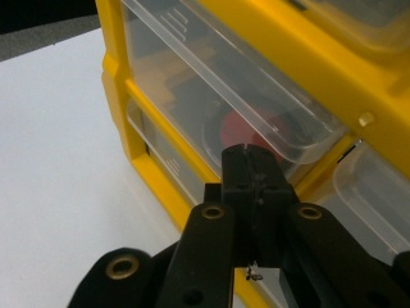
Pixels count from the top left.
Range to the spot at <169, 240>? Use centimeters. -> 24.4 cm
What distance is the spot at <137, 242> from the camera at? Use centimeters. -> 24.0 cm
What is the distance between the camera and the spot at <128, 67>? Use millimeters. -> 167 mm
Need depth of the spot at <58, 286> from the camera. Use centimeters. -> 21.9 cm
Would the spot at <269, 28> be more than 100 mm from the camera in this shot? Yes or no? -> no
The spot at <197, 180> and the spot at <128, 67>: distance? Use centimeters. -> 7.9 cm
